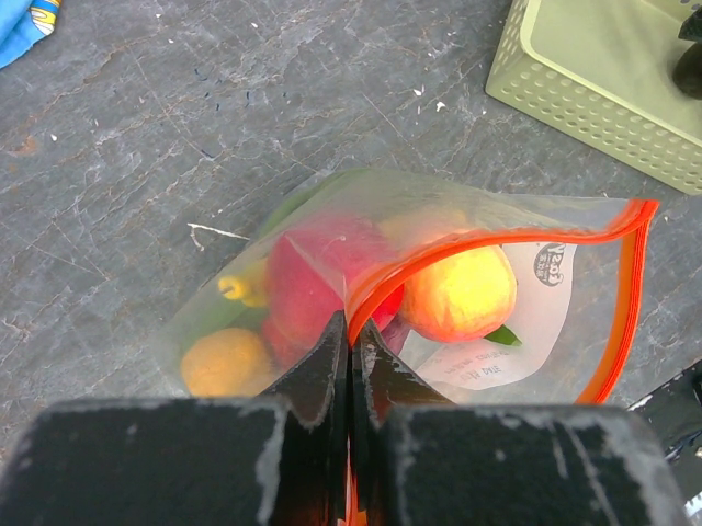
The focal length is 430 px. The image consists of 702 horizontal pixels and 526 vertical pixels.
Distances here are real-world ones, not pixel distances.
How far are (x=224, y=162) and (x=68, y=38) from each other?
155 millimetres

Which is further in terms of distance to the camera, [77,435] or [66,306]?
[66,306]

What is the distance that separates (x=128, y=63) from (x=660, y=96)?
536 millimetres

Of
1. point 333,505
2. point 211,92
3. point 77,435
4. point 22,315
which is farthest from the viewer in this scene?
point 211,92

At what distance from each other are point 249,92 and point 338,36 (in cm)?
9.9

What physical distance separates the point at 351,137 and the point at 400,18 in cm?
13.2

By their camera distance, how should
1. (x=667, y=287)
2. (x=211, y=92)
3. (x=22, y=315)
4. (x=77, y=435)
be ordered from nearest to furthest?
(x=77, y=435)
(x=22, y=315)
(x=211, y=92)
(x=667, y=287)

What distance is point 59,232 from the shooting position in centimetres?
32.8

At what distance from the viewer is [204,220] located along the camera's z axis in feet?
1.16

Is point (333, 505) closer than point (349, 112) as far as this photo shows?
Yes

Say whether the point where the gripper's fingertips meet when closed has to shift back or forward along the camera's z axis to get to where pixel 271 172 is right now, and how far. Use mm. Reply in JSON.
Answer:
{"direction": "forward", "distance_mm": 219}

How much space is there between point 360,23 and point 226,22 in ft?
0.40

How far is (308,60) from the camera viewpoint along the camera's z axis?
1.257 feet

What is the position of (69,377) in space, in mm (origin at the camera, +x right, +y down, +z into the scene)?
(-219, 88, 322)

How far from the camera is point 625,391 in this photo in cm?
42.6

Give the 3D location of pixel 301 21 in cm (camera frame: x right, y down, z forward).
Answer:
(-5.1, -21.8, 38.5)

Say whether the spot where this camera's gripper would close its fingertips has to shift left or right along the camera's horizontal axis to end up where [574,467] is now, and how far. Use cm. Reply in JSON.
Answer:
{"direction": "right", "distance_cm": 1.8}

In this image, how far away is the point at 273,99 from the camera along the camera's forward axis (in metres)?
0.37

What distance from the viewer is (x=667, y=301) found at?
44.7 cm

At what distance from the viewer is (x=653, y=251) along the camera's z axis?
1.469 feet

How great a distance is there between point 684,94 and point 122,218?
23.19 inches

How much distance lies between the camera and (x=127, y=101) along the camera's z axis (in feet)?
1.14

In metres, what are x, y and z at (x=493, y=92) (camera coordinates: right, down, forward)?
(0.130, -0.163, 0.409)

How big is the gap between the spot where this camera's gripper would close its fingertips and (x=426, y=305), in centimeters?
9.2

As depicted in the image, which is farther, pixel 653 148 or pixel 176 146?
pixel 653 148

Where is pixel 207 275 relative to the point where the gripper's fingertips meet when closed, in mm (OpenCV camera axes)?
(-120, -8, 200)

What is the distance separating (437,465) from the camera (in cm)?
3.0
